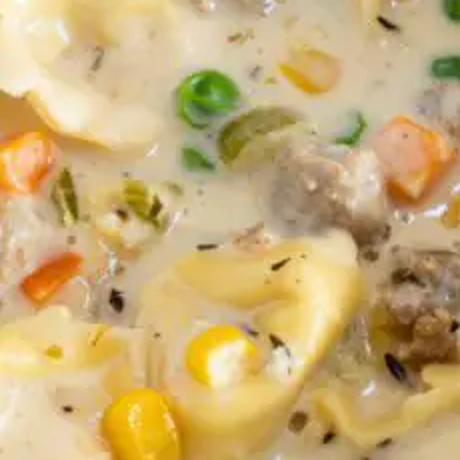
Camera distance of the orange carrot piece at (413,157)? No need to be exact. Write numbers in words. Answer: Three hundred thirty millimetres
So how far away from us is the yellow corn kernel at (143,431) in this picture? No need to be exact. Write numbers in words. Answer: Three hundred four millimetres
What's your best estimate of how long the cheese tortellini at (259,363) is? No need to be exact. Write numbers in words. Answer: Twenty-nine millimetres
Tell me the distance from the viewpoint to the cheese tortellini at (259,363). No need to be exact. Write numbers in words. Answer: Three hundred eleven millimetres
